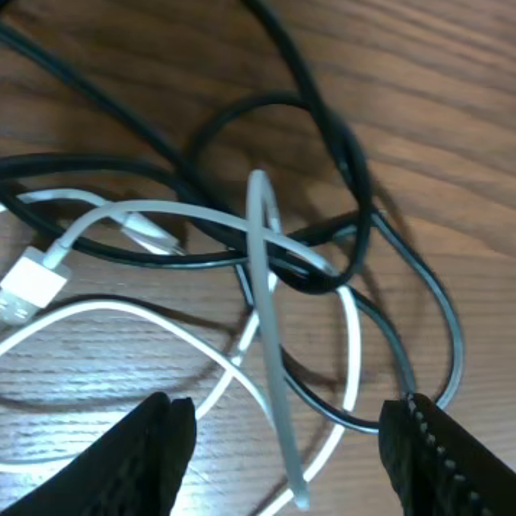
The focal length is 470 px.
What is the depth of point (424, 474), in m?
0.085
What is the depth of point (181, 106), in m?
0.153
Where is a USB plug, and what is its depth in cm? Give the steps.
Position in the image: (33, 282)
Edge pixels: (7, 275), (47, 306)
Size in pixels = √((47 − 7)² + (306 − 275)²) = 51 px
Actual size ≈ 1.4 cm
Depth = focal length × actual size ÷ size in pixels = 470 × 1.4 ÷ 51 = 12.9 cm
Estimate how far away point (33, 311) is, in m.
0.142
